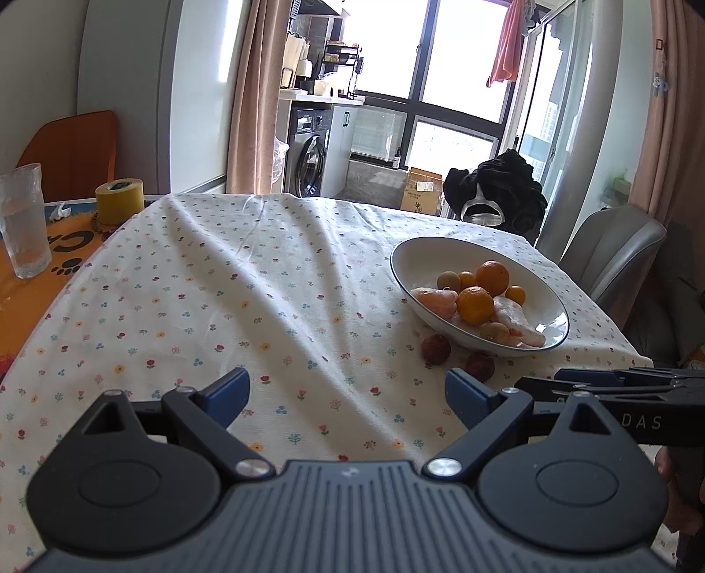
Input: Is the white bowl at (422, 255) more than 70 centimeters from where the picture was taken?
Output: no
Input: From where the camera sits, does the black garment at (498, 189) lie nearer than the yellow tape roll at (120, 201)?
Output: no
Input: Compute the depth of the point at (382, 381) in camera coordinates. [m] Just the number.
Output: 0.239
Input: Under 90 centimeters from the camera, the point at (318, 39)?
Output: no
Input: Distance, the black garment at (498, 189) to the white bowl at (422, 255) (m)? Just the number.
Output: 0.997
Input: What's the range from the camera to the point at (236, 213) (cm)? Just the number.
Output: 45.6
